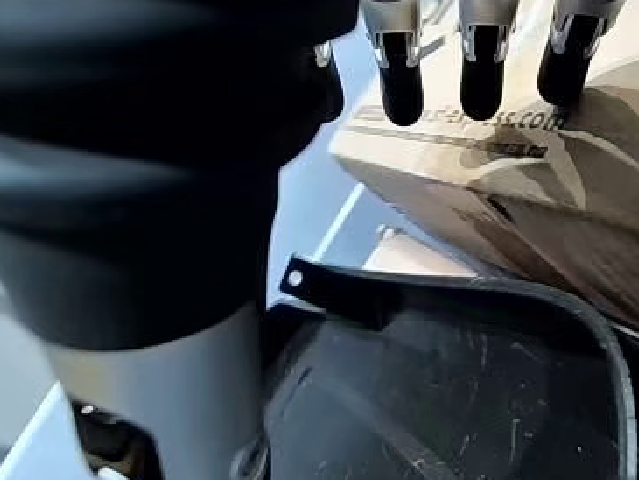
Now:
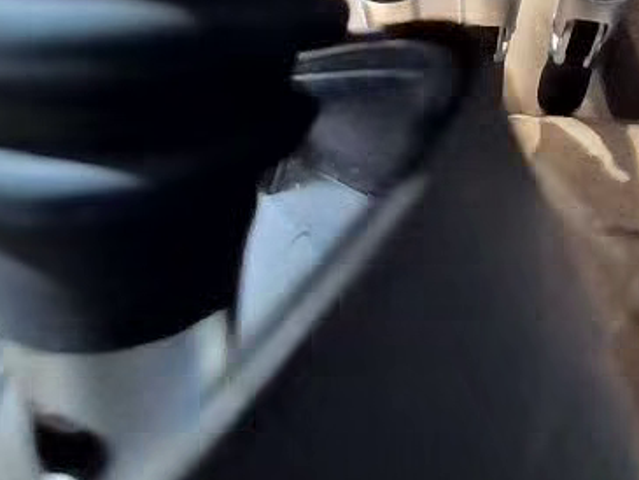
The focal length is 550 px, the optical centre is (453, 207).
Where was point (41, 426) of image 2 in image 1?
on the gripper
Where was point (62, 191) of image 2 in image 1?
on the gripper
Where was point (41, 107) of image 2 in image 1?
on the gripper
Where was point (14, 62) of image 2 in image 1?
on the gripper
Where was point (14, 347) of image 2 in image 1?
on the gripper
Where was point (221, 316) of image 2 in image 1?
on the gripper
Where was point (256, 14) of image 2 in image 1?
on the gripper
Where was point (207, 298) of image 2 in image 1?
on the gripper
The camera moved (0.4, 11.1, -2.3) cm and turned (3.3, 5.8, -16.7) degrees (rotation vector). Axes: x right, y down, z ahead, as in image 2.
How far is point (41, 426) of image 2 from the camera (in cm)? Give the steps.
Match in image 1: it moves with the camera, so can't triangulate
Estimated depth ~ 7.0 cm
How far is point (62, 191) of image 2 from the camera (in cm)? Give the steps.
Match in image 1: it moves with the camera, so can't triangulate
Estimated depth ~ 5.1 cm
